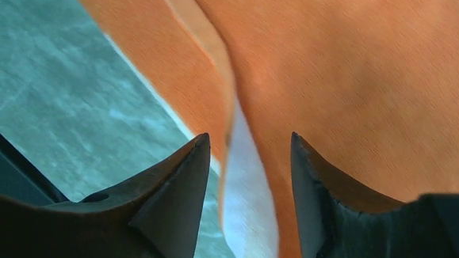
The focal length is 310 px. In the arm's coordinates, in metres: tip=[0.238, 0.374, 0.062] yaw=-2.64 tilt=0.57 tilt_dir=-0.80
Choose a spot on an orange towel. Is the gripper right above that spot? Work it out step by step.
Orange towel: pixel (360, 25)
Where the gripper would land: (263, 112)
Gap right in the picture ≈ 0.052 m
Gap up in the picture ≈ 0.050 m
Picture right, in the arm's axes = (cos(yaw), sin(yaw)) = (cos(-2.64), sin(-2.64)) = (-0.877, -0.481)
Picture up, in the arm's axes = (-sin(yaw), cos(yaw)) = (0.481, -0.877)
Move = gap right × picture right + gap up × picture up = 0.052 × (-0.877, -0.481) + 0.050 × (0.481, -0.877) = (-0.022, -0.069) m
Goal = tip + move = (0.238, 0.374) + (-0.022, -0.069) = (0.216, 0.305) m
Length of the move = √((-0.022)² + (-0.069)²) = 0.072 m
Lined up (within 0.02 m)? 0.072 ≥ 0.02, so no
